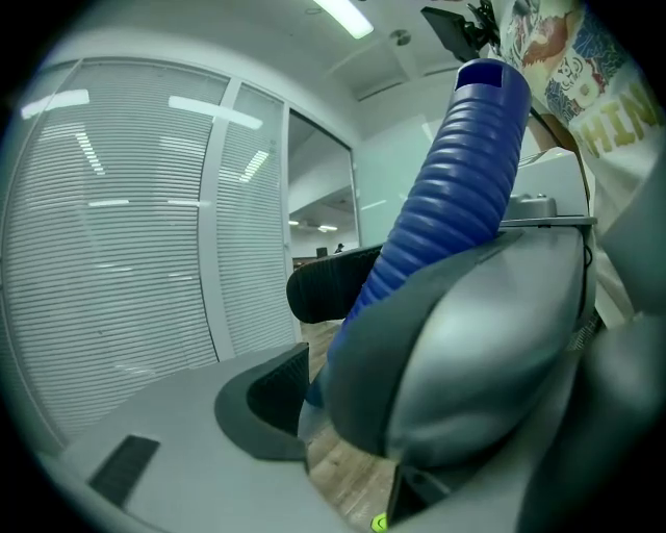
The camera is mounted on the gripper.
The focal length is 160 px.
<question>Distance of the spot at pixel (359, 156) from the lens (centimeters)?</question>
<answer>Roughly 161.0 cm from the viewpoint.</answer>
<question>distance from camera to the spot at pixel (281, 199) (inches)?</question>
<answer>Estimated at 38.3 in.</answer>
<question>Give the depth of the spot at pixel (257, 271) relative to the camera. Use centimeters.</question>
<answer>Estimated at 84.9 cm.</answer>
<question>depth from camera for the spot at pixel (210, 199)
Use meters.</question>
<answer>Estimated at 0.636 m.</answer>
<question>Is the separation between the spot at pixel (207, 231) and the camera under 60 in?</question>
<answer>Yes</answer>
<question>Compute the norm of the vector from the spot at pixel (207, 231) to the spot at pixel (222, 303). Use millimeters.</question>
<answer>approx 366 mm</answer>
